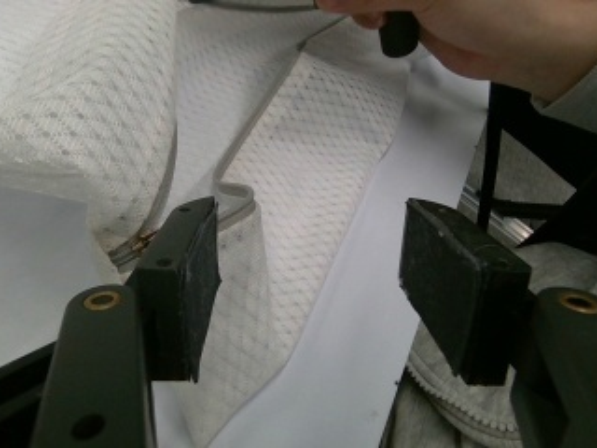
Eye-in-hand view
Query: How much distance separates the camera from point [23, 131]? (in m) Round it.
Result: 0.12 m
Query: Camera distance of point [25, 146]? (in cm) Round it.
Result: 12 cm
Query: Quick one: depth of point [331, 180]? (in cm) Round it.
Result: 24 cm
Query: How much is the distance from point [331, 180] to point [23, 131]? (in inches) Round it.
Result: 6 in
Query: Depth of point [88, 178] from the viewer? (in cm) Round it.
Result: 13 cm
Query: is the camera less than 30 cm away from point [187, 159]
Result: yes
